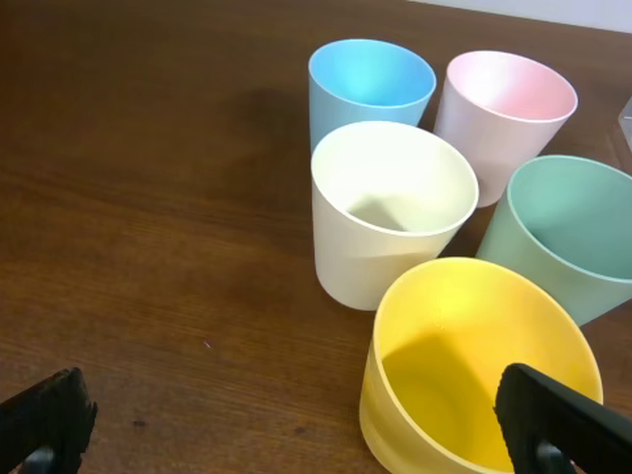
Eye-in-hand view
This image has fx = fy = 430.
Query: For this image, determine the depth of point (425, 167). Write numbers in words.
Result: Two hundred twenty-six millimetres.
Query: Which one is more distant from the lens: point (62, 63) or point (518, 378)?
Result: Point (62, 63).
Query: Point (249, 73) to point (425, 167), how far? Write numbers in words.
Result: Two hundred forty-five millimetres.
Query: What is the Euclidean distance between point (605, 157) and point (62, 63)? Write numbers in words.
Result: Four hundred eighty-nine millimetres.
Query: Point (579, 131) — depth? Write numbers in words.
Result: Three hundred eighty-six millimetres.
